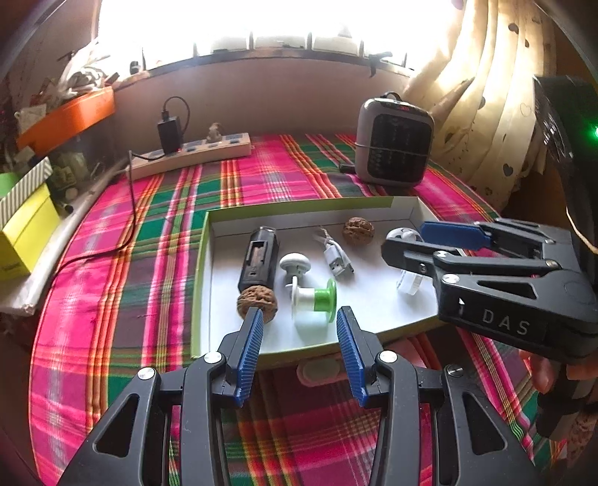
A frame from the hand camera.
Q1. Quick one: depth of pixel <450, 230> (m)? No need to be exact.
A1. 0.14 metres

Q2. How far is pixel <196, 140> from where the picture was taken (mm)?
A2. 488 millimetres

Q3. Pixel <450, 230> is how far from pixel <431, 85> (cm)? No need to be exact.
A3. 55 centimetres

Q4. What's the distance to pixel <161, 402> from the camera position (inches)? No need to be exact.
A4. 2 inches

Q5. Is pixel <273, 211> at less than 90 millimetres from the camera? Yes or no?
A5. no

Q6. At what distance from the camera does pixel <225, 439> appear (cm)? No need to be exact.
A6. 11 centimetres

